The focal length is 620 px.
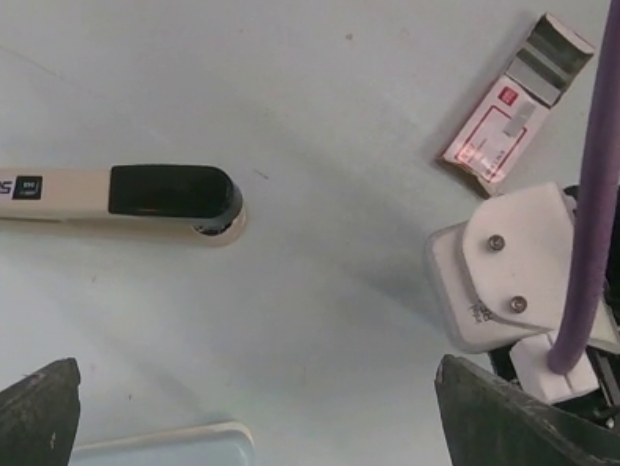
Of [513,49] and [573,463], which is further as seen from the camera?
[513,49]

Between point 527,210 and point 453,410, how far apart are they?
72 millimetres

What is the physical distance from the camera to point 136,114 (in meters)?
0.365

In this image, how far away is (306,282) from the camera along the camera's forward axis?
0.363m

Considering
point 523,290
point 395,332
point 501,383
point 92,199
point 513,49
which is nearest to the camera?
point 501,383

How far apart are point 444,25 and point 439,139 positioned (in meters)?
0.074

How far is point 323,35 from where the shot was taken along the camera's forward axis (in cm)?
39.0

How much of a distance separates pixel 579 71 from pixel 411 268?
0.558 feet

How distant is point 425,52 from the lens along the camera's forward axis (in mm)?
398

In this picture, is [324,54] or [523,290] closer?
[523,290]

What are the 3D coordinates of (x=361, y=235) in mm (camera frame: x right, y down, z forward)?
(30, 2, 373)

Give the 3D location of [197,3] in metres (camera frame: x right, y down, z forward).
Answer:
(-0.069, -0.139, 0.382)

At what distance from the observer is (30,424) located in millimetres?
113

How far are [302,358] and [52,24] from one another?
0.249 metres

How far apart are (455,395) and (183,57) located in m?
0.295

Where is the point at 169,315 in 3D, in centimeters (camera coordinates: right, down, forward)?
(-8.1, 4.8, 34.7)

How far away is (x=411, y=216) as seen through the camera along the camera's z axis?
1.244 feet

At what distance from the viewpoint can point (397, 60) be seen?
395mm

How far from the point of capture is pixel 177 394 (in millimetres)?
340

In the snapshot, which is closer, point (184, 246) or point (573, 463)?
point (573, 463)

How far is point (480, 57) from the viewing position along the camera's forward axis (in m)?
0.403

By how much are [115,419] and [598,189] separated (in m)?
0.283

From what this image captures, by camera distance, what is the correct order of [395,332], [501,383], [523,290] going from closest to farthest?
[501,383]
[523,290]
[395,332]
